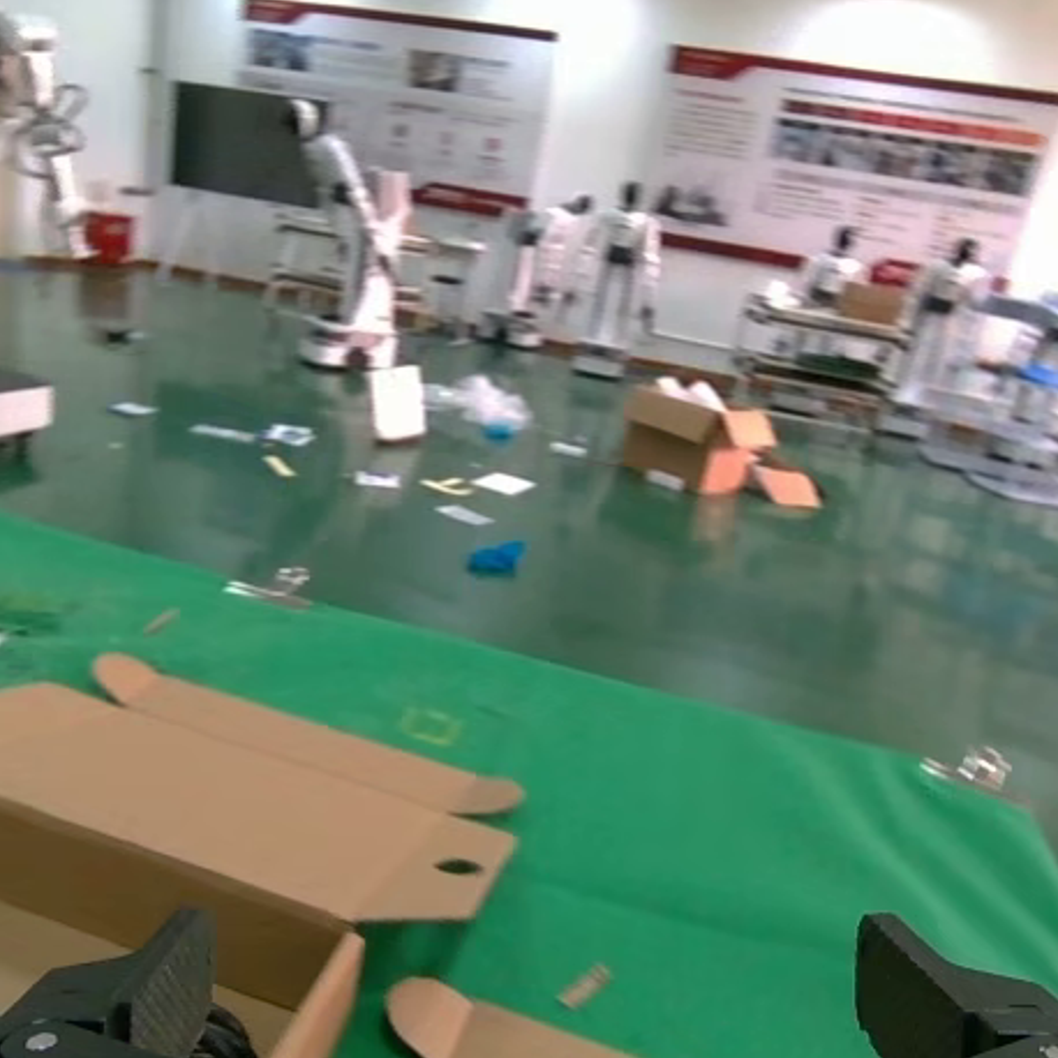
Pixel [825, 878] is 0.0 cm above the work surface.
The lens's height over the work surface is 32.7 cm.
